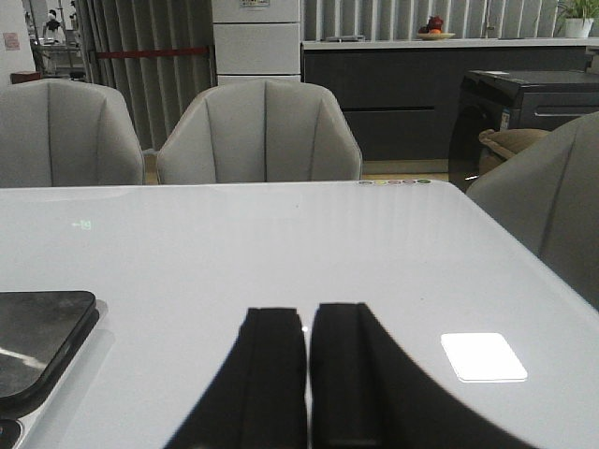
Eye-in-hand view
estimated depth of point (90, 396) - 0.371 m
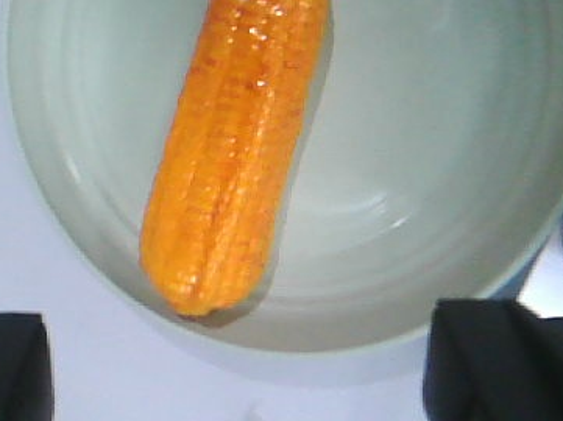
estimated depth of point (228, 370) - 0.296 m
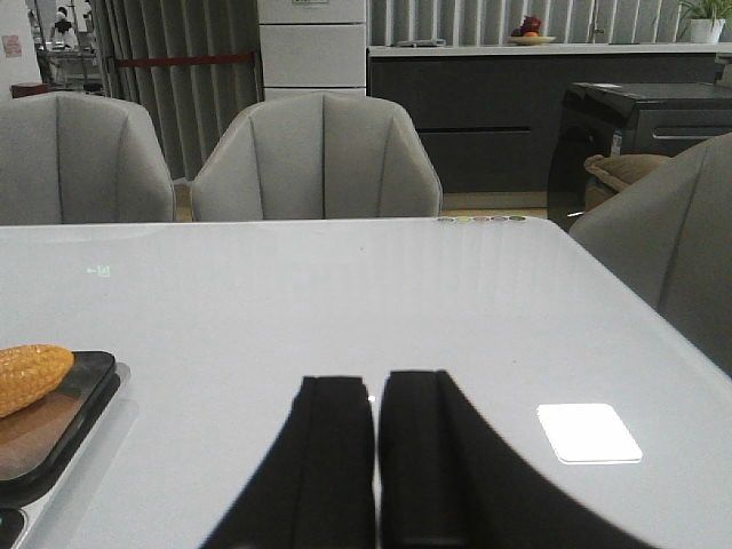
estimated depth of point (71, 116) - 1.126 m
